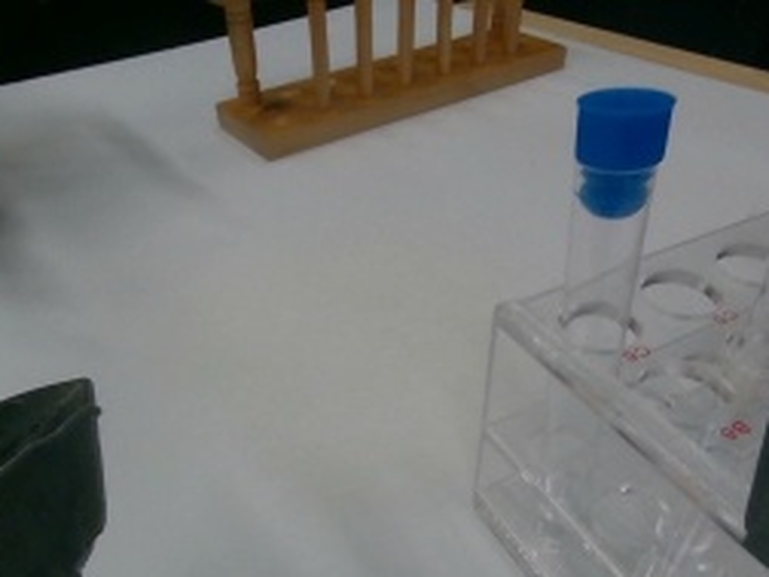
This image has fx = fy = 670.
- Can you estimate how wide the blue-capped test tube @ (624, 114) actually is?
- 0.014 m.
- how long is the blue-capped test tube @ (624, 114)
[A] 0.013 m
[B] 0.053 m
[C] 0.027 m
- [B]
